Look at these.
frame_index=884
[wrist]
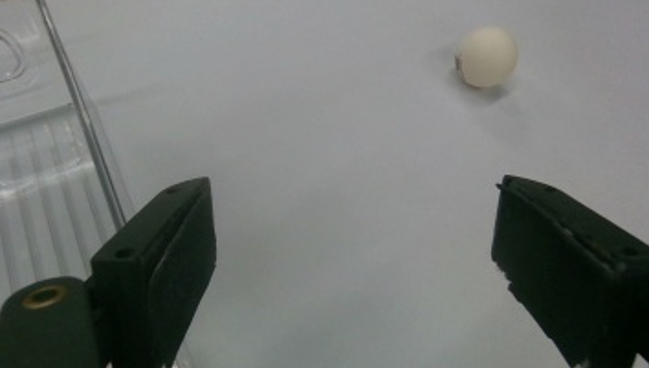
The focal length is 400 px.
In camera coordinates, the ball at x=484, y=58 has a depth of 10.2 in.
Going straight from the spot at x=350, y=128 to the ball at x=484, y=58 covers 3.9 in.
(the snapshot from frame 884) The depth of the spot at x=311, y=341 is 7.1 in.
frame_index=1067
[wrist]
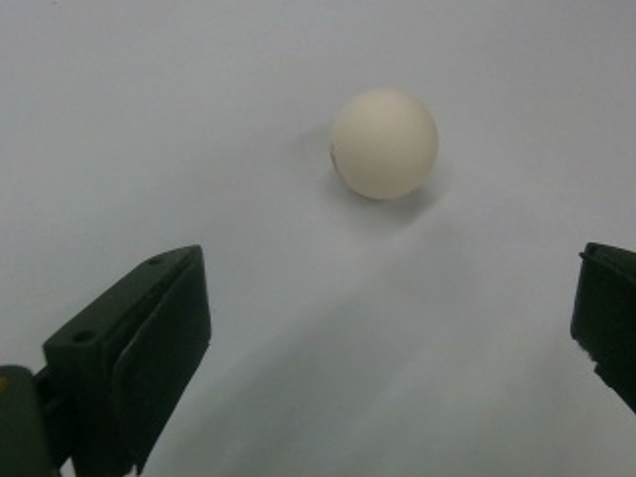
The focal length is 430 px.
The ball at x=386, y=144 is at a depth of 5.7 in.
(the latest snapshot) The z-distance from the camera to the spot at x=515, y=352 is 5.5 in.
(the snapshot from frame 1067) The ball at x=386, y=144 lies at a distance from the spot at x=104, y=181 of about 4.2 in.
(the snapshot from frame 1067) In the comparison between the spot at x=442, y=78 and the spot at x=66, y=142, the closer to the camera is the spot at x=66, y=142.
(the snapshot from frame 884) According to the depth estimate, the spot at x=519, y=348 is 7.5 in from the camera.
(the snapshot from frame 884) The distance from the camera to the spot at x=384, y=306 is 7.6 in.
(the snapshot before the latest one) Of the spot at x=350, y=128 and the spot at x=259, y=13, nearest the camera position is the spot at x=350, y=128.
